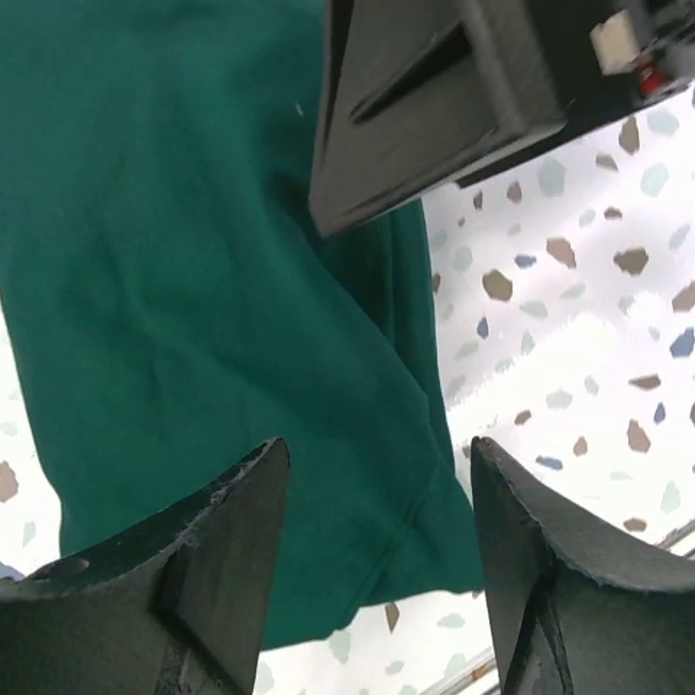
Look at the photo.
(1) Left/right offset of the green cloth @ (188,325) with respect to the end effector?
Solution: From here, 8.8 centimeters to the left.
(2) Would the gripper still be short of the green cloth after advancing 4 centimeters in the direction it points? Answer yes or no.
Solution: yes
